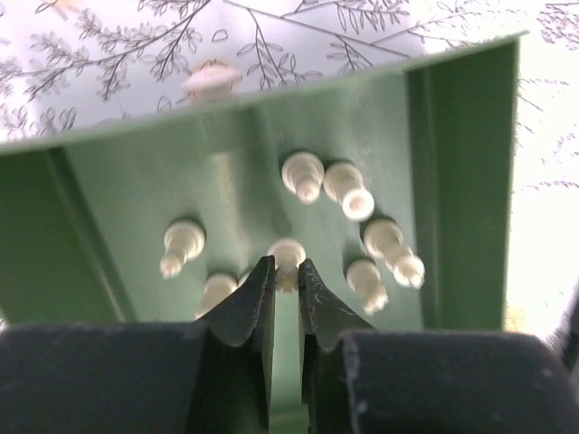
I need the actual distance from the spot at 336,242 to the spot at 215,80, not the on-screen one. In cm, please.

Somewhere around 10.1 centimeters.

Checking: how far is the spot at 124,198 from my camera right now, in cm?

17.1 centimeters.

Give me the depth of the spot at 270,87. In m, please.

That's 0.157 meters.

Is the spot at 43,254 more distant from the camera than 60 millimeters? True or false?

True.

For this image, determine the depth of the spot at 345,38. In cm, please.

Looks like 15.1 centimeters.

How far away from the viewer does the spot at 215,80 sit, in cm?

Roughly 11.5 centimeters.

